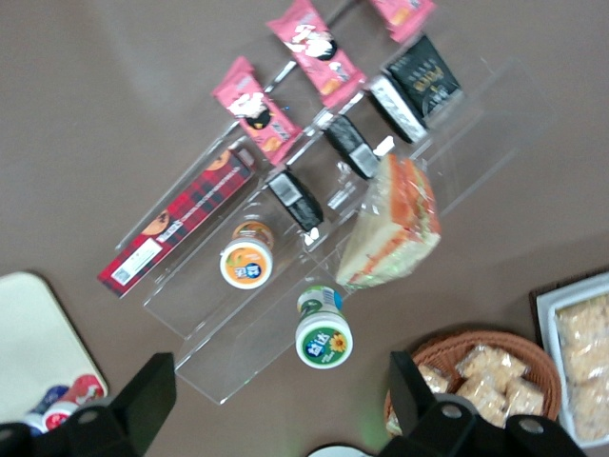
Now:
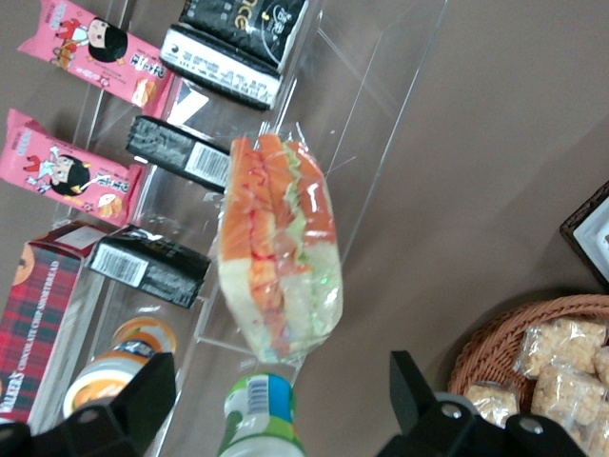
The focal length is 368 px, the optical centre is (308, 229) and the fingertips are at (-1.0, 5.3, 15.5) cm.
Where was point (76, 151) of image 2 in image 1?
[270, 103]
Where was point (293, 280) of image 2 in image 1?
[411, 244]
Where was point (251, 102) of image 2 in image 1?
[404, 135]
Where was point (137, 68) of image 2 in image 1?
[332, 69]
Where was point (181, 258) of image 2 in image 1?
[314, 200]
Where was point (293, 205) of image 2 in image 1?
[422, 209]
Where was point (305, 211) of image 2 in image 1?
[428, 215]
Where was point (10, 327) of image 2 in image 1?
[191, 193]
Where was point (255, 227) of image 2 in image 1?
[405, 212]
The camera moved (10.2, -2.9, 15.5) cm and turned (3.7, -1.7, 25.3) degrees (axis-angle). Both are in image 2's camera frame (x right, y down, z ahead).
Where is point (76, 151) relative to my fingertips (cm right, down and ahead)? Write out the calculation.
Same point in image 1: (270, 103)
Lens distortion: small
Without the rotation = (270, 103) rotated by (-3.7, 1.7, -25.3) degrees = (237, 154)
Parallax in x = 237 - 76 = 161 px
Pixels from centre = 237 - 308 = -71 px
Depth = (focal length × move right - pixels from centre × move ahead) / parallax = (368 × 10.2 - (-71) × 15.5) / 161 = (3753.6 - (-1100.5)) / 161 = 4854.1 / 161 = 30.1 cm
Right of the camera ≈ -19.2 cm
Down from the camera ≈ -6.4 cm
Offset = (right, down, depth) - fingertips = (-19.2, -6.4, 30.1) - (-1.0, 5.3, 15.5) = (-18.2, -11.7, 14.6) cm
Is that point where the fingertips would close? no
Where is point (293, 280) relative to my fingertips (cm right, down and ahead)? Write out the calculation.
Same point in image 1: (411, 244)
Lens distortion: small
Without the rotation = (411, 244) rotated by (-3.7, 1.7, -25.3) degrees = (424, 219)
Parallax in x = 424 - 293 = 131 px
Pixels from centre = 424 - 308 = 116 px
Depth = (focal length × move right - pixels from centre × move ahead) / parallax = (368 × 10.2 - 116 × 15.5) / 131 = (3753.6 - 1798) / 131 = 1955.6 / 131 = 14.9 cm
Right of the camera = (x - centre x) × depth / focal length = (293 - 308) × 14.9 / 368 = -0.6 cm
Down from the camera = (y - centre y) × depth / focal length = (280 - 229) × 14.9 / 368 = 2.1 cm
Offset = (right, down, depth) - fingertips = (-0.6, 2.1, 14.9) - (-1.0, 5.3, 15.5) = (0.4, -3.2, -0.6) cm
Is that point where the fingertips would close? no
